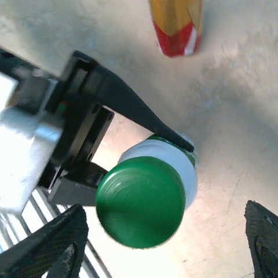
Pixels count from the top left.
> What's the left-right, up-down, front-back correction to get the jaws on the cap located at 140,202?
left: 1.1 cm / up: 0.6 cm / forward: 0.1 cm
